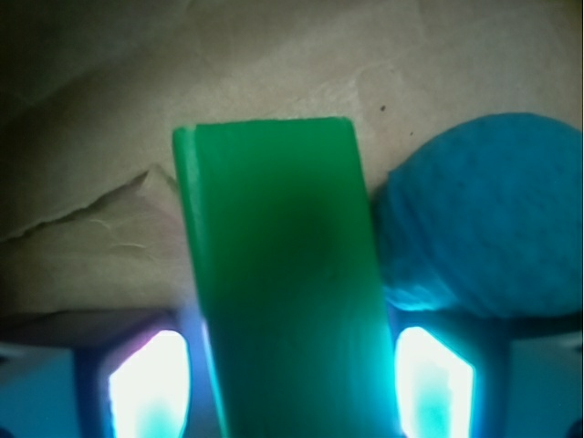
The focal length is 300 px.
The depth of the spot at pixel (212, 94) is 6.6 centimeters.
The straight-line distance between the spot at pixel (146, 74) and the spot at pixel (127, 183) is 2.5 centimeters.
The spot at pixel (16, 67) sits 6.6 centimeters from the camera.
Judging by eye, the spot at pixel (146, 74) is 6.6 centimeters from the camera.
The vector from the spot at pixel (16, 67) to the spot at pixel (212, 94) has a length of 5.1 centimeters.
